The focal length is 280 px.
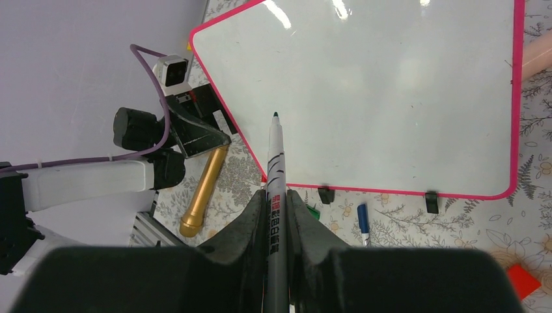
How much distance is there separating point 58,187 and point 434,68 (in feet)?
1.589

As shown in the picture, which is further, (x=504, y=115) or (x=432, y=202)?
(x=432, y=202)

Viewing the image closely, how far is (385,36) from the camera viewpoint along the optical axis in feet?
0.847

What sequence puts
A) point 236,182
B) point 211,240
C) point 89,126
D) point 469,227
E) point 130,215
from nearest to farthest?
point 211,240
point 469,227
point 236,182
point 89,126
point 130,215

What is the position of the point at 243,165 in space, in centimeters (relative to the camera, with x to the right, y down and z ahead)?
(-7.5, 1.3, 59.2)

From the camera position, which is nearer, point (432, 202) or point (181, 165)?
point (432, 202)

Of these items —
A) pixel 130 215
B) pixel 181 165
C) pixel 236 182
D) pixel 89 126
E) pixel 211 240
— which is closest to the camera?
pixel 211 240

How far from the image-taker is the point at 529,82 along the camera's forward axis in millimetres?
322

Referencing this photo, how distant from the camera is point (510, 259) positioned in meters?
0.315

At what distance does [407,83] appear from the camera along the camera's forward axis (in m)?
0.274

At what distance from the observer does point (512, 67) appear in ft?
0.738

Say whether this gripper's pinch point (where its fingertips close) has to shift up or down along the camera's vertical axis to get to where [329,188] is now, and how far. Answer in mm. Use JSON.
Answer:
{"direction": "down", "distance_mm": 26}

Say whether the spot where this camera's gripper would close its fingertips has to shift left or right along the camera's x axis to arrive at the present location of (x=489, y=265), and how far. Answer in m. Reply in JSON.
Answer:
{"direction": "right", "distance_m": 0.025}

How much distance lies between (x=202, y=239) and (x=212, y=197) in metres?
0.101

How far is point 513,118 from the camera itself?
0.814ft

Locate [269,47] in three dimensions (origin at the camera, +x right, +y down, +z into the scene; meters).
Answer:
(-0.011, -0.133, 0.333)

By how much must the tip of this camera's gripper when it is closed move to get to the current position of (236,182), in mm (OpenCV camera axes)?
(-88, 30, 448)

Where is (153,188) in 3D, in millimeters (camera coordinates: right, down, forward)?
(-224, 50, 502)

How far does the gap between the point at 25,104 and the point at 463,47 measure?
2.570 feet

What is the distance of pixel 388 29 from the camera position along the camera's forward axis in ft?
0.830

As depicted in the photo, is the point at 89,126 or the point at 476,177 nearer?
the point at 476,177

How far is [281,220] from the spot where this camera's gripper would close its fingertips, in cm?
3.5

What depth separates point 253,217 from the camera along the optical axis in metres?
0.101

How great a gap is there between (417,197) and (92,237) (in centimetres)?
82.4

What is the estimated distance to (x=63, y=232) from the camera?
716mm

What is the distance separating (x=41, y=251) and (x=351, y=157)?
1.457ft
